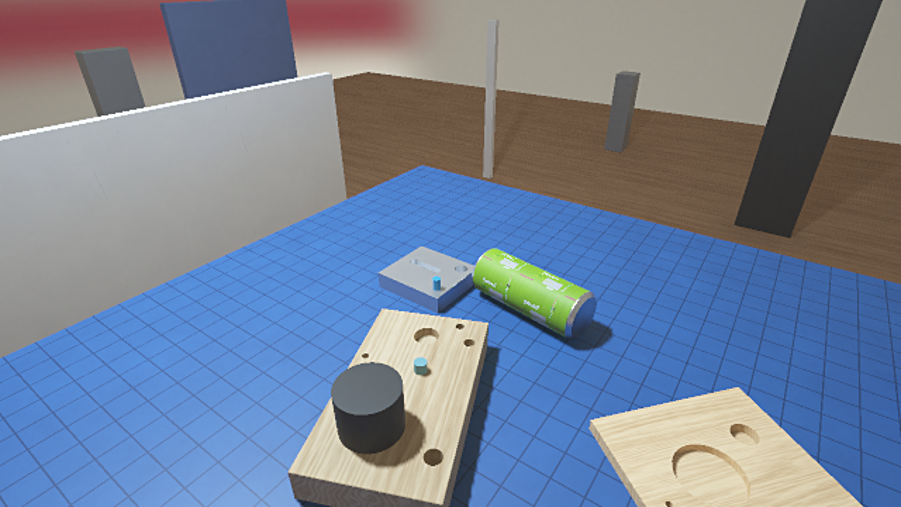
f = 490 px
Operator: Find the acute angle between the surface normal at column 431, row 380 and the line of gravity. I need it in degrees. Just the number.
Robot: 1
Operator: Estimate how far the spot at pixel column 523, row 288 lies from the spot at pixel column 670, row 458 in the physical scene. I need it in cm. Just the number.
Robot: 20.6
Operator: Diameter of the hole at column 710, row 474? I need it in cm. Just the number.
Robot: 5.2
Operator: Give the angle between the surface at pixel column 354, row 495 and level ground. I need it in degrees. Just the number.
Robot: 90
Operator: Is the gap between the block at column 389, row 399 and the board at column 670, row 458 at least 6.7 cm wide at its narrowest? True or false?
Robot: True.
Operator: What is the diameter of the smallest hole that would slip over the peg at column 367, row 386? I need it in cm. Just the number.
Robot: 5.2
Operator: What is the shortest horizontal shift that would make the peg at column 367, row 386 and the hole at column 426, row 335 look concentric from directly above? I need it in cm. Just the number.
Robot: 11.2
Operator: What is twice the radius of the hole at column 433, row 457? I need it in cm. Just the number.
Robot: 1.5
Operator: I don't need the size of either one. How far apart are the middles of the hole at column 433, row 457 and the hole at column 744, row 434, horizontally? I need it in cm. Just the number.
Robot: 24.8
